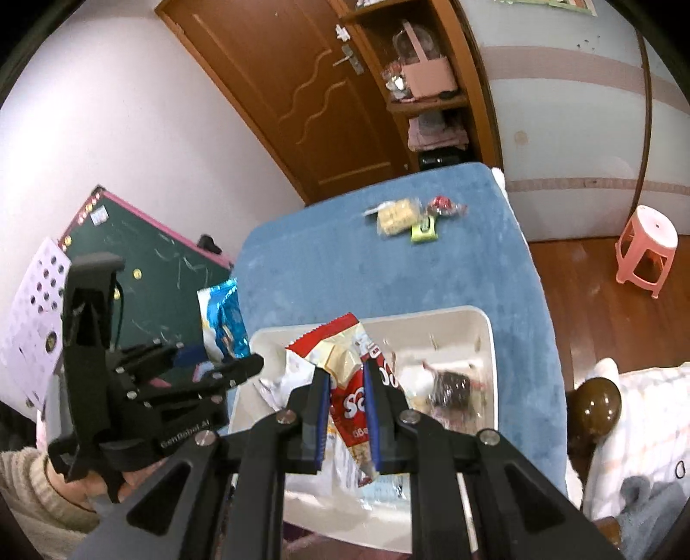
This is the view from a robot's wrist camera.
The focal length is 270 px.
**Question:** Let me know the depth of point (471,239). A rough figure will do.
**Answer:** approx. 38cm

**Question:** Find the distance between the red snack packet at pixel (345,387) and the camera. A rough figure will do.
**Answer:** approx. 12cm

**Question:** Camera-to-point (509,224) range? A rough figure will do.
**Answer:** approx. 36cm

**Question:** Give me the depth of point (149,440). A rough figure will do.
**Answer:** approx. 9cm

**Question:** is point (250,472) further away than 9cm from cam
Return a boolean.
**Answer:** false

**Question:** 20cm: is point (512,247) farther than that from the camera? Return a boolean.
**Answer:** true

